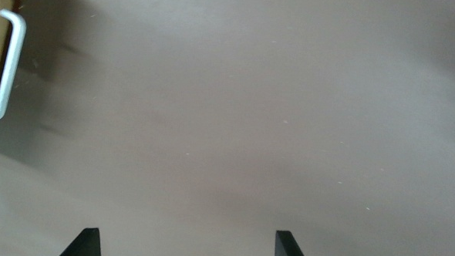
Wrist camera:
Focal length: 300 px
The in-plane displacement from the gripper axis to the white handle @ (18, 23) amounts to 257 mm to the left and 179 mm up.
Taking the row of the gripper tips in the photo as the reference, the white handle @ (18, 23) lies above it.
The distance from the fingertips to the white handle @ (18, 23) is 420 mm.
